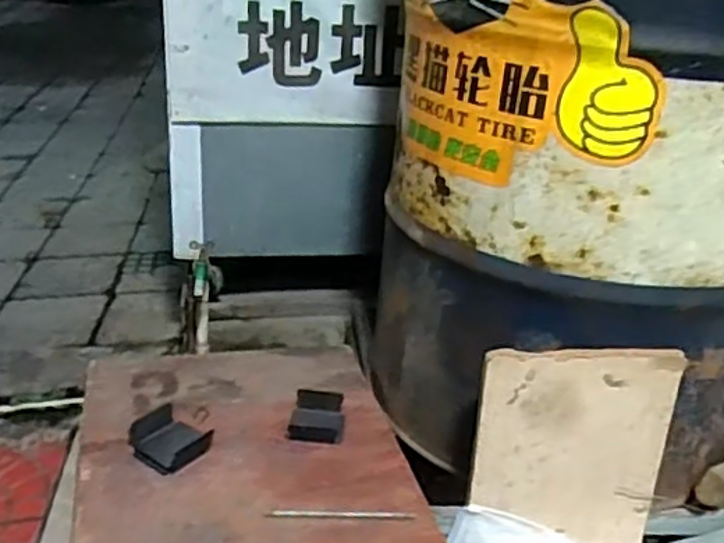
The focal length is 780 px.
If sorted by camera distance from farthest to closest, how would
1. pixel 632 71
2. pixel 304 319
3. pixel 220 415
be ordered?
pixel 304 319, pixel 220 415, pixel 632 71

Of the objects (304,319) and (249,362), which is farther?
(304,319)

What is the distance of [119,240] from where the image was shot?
2.192m

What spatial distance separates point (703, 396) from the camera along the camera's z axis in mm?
981

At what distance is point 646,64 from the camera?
2.611 feet

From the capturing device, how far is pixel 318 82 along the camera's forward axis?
137.1 cm

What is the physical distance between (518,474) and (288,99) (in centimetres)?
76.3

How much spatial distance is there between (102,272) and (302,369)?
1.177 meters

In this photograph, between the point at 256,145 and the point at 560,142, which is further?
the point at 256,145

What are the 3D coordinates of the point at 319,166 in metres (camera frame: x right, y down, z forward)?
(-0.078, -0.193, 1.430)

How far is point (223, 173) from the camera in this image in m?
1.413

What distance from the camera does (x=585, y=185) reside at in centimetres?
86.0

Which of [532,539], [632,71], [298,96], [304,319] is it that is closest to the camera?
[632,71]

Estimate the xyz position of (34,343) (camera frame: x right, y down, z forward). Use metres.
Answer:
(-0.711, 0.156, 1.672)

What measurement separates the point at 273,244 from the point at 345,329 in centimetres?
23.4

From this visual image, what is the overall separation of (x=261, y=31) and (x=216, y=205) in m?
0.321

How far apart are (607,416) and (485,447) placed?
0.148 metres

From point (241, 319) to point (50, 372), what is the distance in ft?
1.403

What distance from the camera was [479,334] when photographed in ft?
3.204

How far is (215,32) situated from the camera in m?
1.310

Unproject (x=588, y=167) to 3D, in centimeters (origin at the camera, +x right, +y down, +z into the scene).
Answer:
(24.4, -11.2, 85.1)

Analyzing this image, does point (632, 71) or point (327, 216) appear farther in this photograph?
point (327, 216)

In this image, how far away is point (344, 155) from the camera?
142.3 cm
